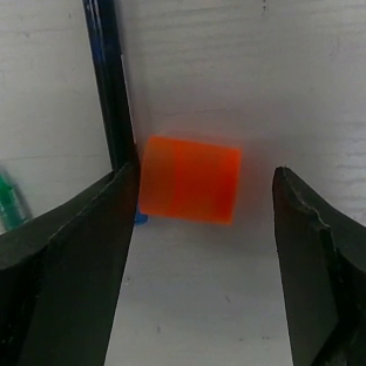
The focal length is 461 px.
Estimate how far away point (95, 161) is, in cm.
16.2
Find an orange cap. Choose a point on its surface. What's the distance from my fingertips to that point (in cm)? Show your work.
Where the fingertips would meet: at (203, 178), depth ≈ 14.9 cm
Orange cap: at (189, 177), depth ≈ 14.9 cm
Ahead = object depth - fingertip depth = 14.9 - 14.9 = 0.0 cm
Right of the fingertips ≈ -0.5 cm
Down from the fingertips ≈ 0.0 cm
Distance = sqrt(ahead^2 + right^2 + down^2) = sqrt(0.0^2 + (-0.5)^2 + 0.0^2) = 0.5 cm
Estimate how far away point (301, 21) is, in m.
0.14
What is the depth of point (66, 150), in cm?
16.2
